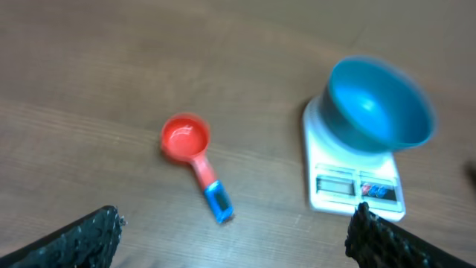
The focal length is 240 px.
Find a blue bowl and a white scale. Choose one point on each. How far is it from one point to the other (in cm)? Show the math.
Blue bowl: pixel (375, 110), depth ≈ 42.6 cm
White scale: pixel (352, 175), depth ≈ 36.8 cm
Difference across the image ≈ 12.5 cm
Depth difference = 42.6 - 36.8 = 5.8 cm
Straight-line distance = √(difference across the image² + depth difference²) = √(12.5² + 5.8²) = 13.8 cm
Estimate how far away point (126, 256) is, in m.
0.260
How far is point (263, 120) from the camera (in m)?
0.411
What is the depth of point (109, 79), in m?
0.380
